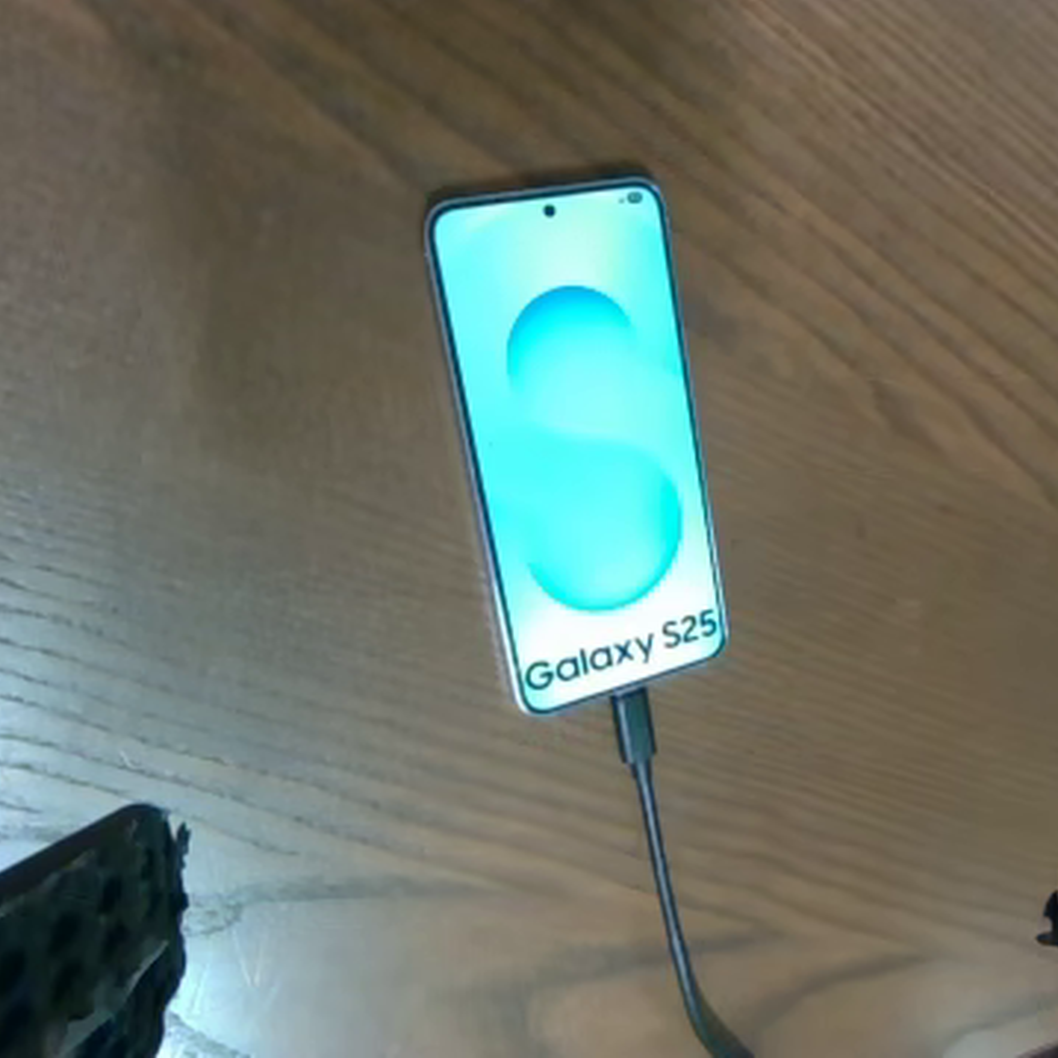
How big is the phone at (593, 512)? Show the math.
Actual span ≈ 14.4 cm
Edges: (540, 191), (623, 688)
Span in pixels = √((623 − 540)² + (688 − 191)²) = 504 px
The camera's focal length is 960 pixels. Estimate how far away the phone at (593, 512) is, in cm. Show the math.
Distance = focal length × actual span ÷ span in pixels = 960 × 14.4 ÷ 504 = 27.4 cm
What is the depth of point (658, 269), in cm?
27.5
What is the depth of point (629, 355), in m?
0.275
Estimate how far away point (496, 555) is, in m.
0.268
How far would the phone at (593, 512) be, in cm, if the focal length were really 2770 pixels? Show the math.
Distance = focal length × actual span ÷ span in pixels = 2770 × 14.4 ÷ 504 = 79.1 cm
